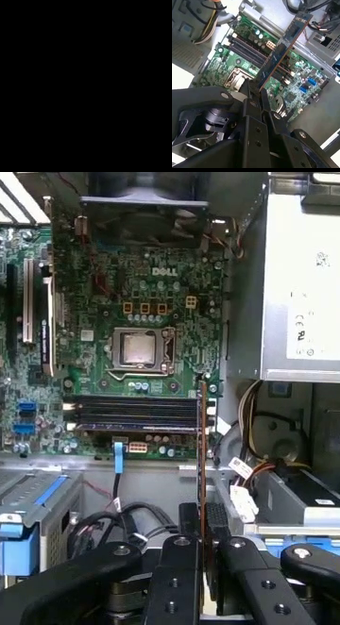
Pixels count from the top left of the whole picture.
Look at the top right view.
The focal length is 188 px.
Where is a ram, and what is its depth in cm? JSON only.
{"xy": [282, 49], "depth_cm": 14.9}
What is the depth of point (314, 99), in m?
0.44
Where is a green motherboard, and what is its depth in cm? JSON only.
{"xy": [240, 58], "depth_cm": 39.6}
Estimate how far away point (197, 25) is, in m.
0.37
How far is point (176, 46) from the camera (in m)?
0.31
